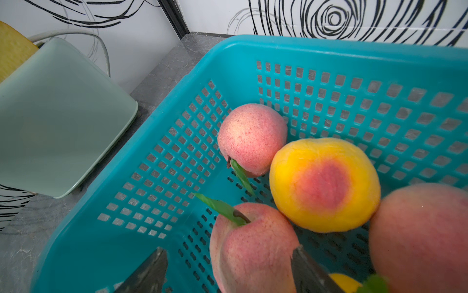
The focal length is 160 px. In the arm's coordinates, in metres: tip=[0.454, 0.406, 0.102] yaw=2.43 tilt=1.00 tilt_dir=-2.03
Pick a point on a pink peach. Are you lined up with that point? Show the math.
Pink peach: pixel (253, 250)
Where the gripper would land if lowered straight down: (240, 239)
Error right in the picture ~ 0.008 m
Error up in the picture ~ -0.006 m
Picture right, in the arm's axes = (cos(yaw), sin(yaw)) = (cos(2.43), sin(2.43)) = (-0.757, 0.653)
Picture up, in the arm's axes = (-sin(yaw), cos(yaw)) = (-0.653, -0.757)
Move = error right * picture right + error up * picture up = 0.008 * (-0.757, 0.653) + (-0.006) * (-0.653, -0.757) = (-0.002, 0.010) m
Target = tip + move = (0.454, 0.406) + (-0.002, 0.010) = (0.452, 0.416) m
Distance to move = sqrt((-0.002)**2 + 0.010**2) = 0.010 m
Lined up (within 0.02 m)? 0.010 < 0.02, so yes
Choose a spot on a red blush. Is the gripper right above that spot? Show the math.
Red blush: pixel (324, 185)
Where the gripper would land if lowered straight down: (240, 239)
Error right in the picture ~ 0.058 m
Error up in the picture ~ 0.030 m
Picture right, in the arm's axes = (cos(yaw), sin(yaw)) = (cos(2.43), sin(2.43)) = (-0.757, 0.653)
Picture up, in the arm's axes = (-sin(yaw), cos(yaw)) = (-0.653, -0.757)
Move = error right * picture right + error up * picture up = 0.058 * (-0.757, 0.653) + 0.030 * (-0.653, -0.757) = (-0.063, 0.015) m
Target = tip + move = (0.454, 0.406) + (-0.063, 0.015) = (0.391, 0.421) m
Distance to move = sqrt((-0.063)**2 + 0.015**2) = 0.065 m
Lined up (within 0.02 m)? 0.065 >= 0.02, so no
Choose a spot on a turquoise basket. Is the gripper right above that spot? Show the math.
Turquoise basket: pixel (329, 45)
Where the gripper would land if lowered straight down: (240, 239)
Error right in the picture ~ 0.079 m
Error up in the picture ~ 0.116 m
Picture right, in the arm's axes = (cos(yaw), sin(yaw)) = (cos(2.43), sin(2.43)) = (-0.757, 0.653)
Picture up, in the arm's axes = (-sin(yaw), cos(yaw)) = (-0.653, -0.757)
Move = error right * picture right + error up * picture up = 0.079 * (-0.757, 0.653) + 0.116 * (-0.653, -0.757) = (-0.136, -0.036) m
Target = tip + move = (0.454, 0.406) + (-0.136, -0.036) = (0.318, 0.370) m
Distance to move = sqrt((-0.136)**2 + (-0.036)**2) = 0.141 m
Lined up (within 0.02 m)? 0.141 >= 0.02, so no
